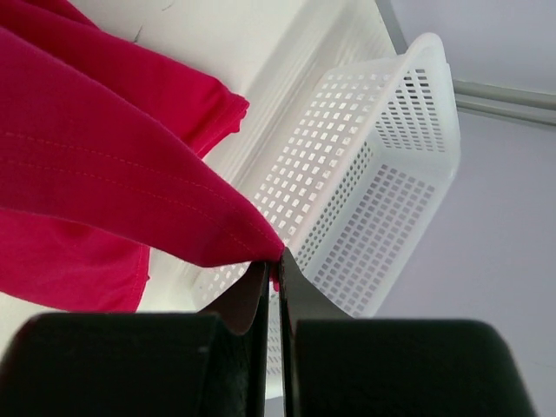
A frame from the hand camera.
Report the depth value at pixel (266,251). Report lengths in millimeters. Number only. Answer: 130
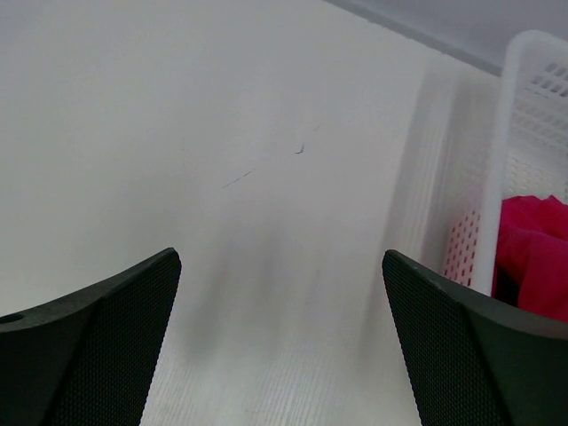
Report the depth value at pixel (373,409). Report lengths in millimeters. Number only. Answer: 276
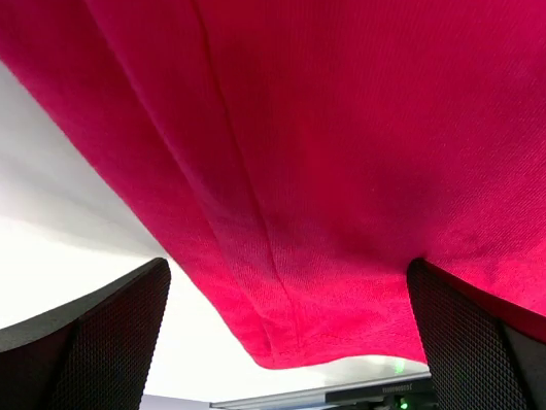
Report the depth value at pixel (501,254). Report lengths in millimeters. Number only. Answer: 131
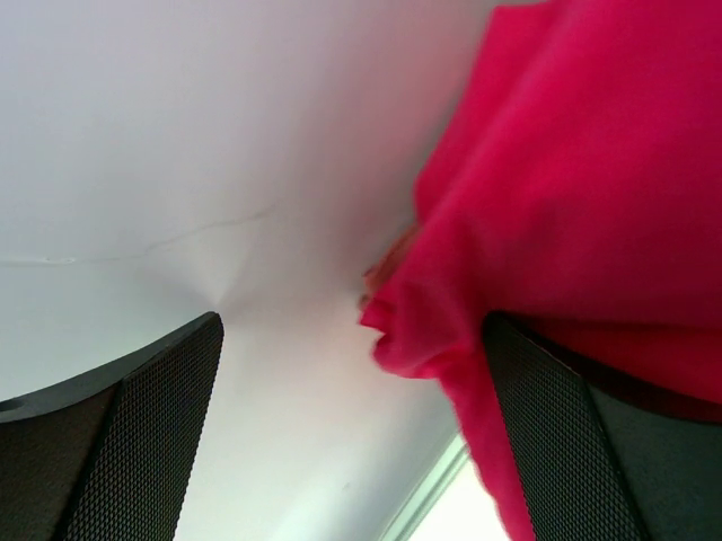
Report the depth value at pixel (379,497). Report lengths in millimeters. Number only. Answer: 327
